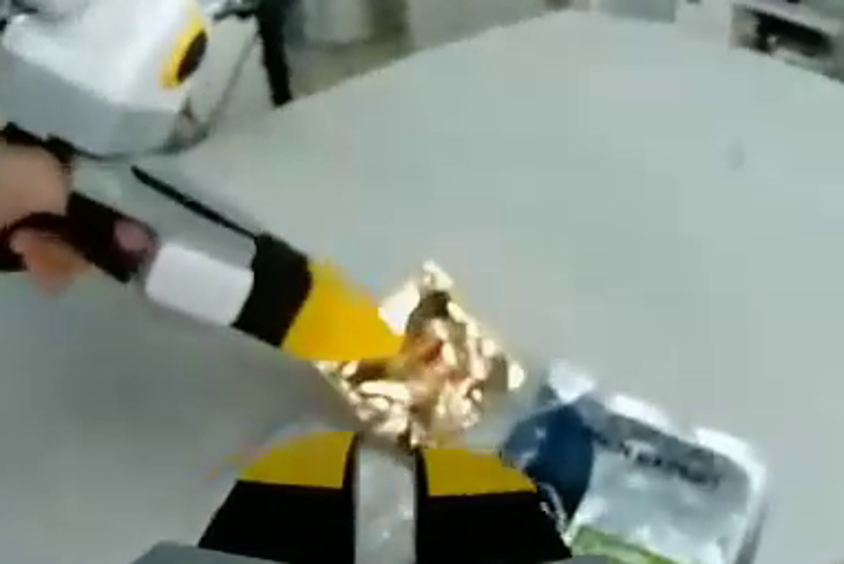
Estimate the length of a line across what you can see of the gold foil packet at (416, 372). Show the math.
True span ≈ 6.3 cm
Edges: (359, 422), (475, 323)
Span in the image = √((475 − 359)² + (422 − 323)²) = 153 px
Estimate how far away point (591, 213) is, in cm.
29.3
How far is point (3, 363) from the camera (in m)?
0.22
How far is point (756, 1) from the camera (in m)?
1.62
